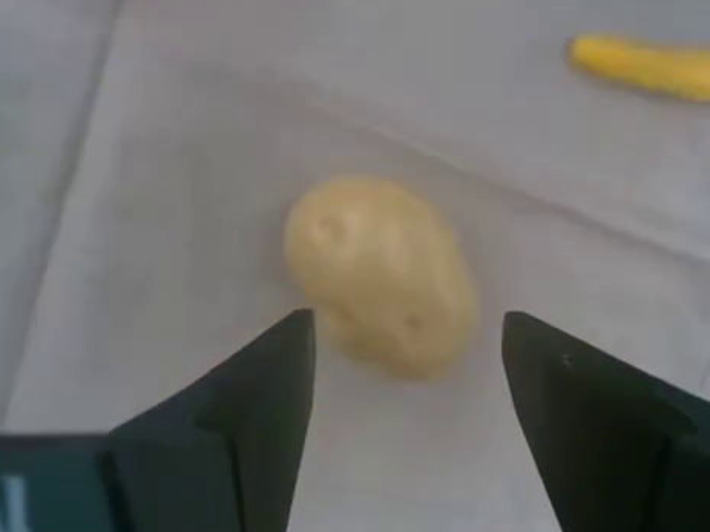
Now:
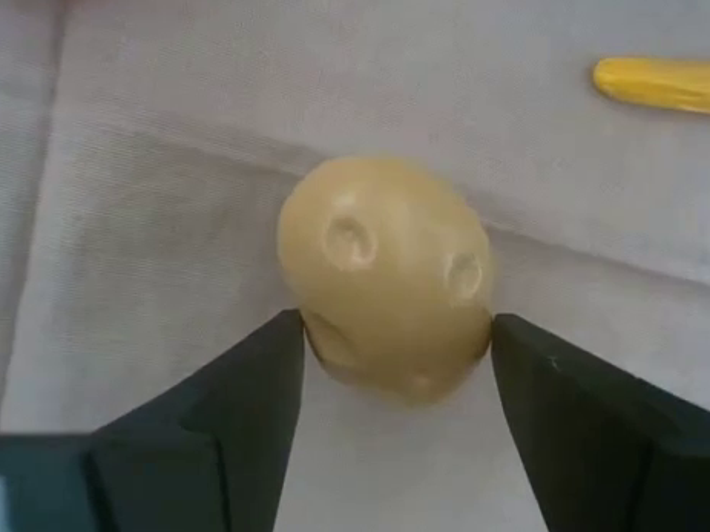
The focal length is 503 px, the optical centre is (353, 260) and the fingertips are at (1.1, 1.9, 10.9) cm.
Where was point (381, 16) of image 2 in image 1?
out of view
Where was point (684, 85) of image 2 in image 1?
[649, 65]
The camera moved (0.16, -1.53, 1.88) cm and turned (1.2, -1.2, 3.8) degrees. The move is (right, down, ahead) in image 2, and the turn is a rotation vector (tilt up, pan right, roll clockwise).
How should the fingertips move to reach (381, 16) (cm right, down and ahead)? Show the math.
Match in image 1: out of view, so can't triangulate
Depth ≈ 11.7 cm
Right of the camera = (x − centre x) × depth ÷ focal length = (381 − 353) × 11.7 ÷ 503 = 0.7 cm
Down from the camera = (y − centre y) × depth ÷ focal length = (16 − 260) × 11.7 ÷ 503 = -5.7 cm
From the fingertips = (right, down, depth) − fingertips = (0.7, -5.7, 11.7) − (1.1, 1.9, 10.9) = (-0.4, -7.6, 0.8) cm
Between the fingers? no
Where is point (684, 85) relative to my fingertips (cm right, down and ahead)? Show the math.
Match in image 1: (649, 65)
Lens distortion: small
Without the rotation = (649, 65) rotated by (-1.2, 1.2, -3.8) degrees = (647, 55)
Disparity in x = 647 − 684 = -37 px
Pixels from centre = 647 − 353 = 294 px
Depth = (focal length × move right − pixels from centre × move ahead) ÷ disparity = (503 × 0.16 − 294 × 1.88) ÷ (-37) = (80.48 − 552.72) ÷ (-37) = -472.24 ÷ (-37) = 12.8 cm
Right of the camera ≈ 8.6 cm
Down from the camera ≈ -4.5 cm
From the fingertips = (right, down, depth) − fingertips = (8.6, -4.5, 12.8) − (1.1, 1.9, 10.9) = (7.5, -6.4, 1.9) cm
Between the fingers? no
